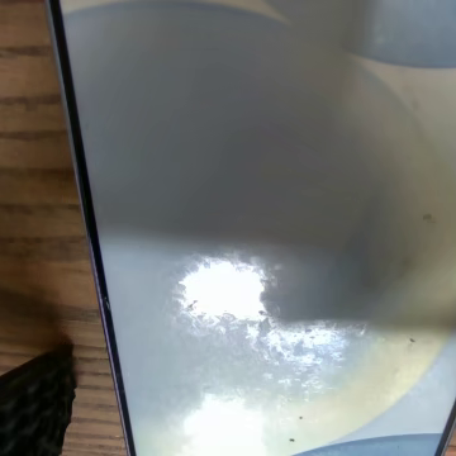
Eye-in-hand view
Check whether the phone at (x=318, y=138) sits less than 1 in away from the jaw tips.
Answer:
nope
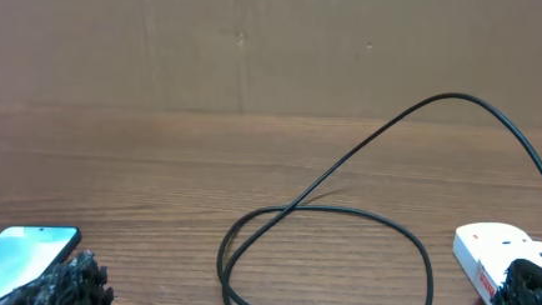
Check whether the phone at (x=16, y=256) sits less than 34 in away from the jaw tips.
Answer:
yep
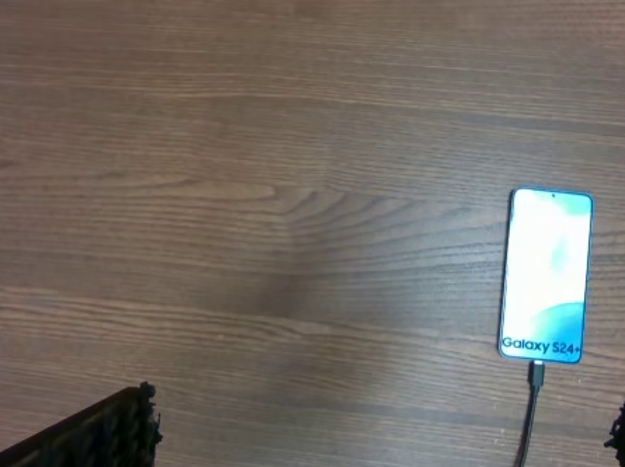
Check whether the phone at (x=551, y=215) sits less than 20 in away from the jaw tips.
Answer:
yep
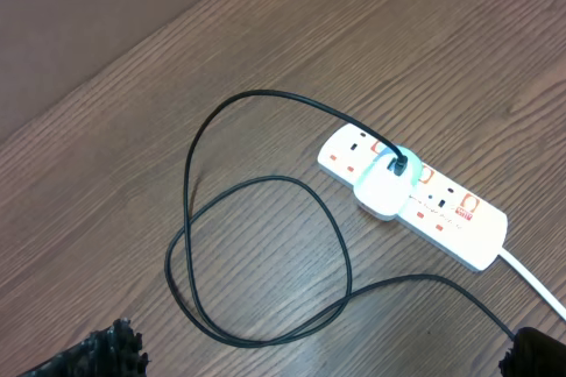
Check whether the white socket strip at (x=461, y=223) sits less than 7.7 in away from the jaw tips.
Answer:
nope
